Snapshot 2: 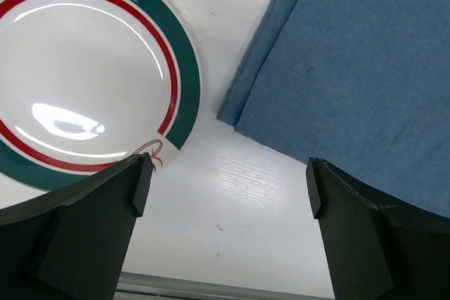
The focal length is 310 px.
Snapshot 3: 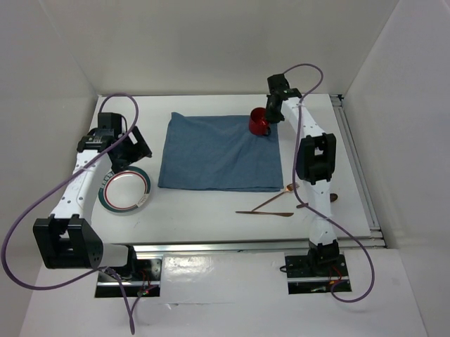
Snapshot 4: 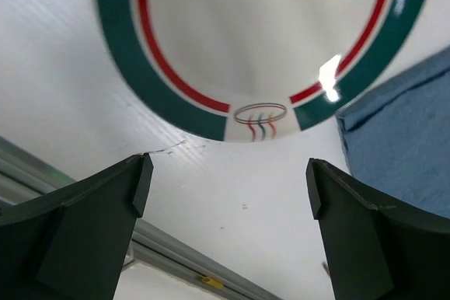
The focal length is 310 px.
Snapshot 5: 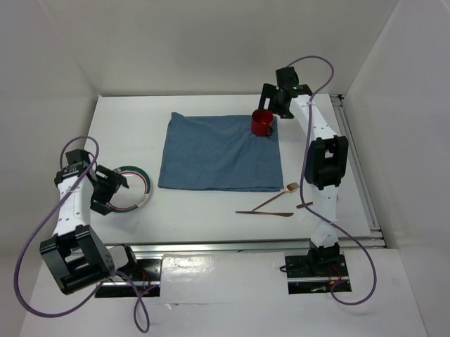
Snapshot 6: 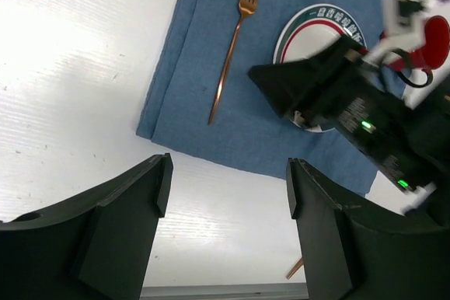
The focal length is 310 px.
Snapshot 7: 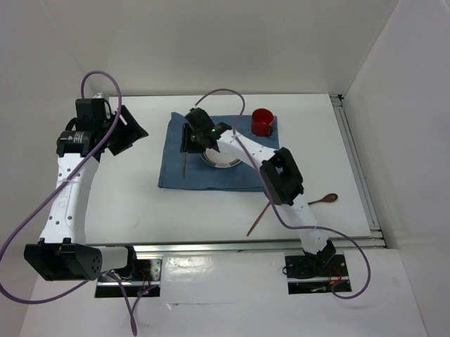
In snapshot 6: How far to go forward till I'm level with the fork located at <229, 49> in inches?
The fork located at <229, 49>: 10.5 inches.
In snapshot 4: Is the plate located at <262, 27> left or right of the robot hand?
For the plate located at <262, 27>, it's right.
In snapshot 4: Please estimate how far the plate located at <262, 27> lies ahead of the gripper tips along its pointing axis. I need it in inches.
About 3.8 inches along the axis.
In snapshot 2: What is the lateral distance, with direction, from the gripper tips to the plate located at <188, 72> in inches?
About 1.5 inches left, I think.
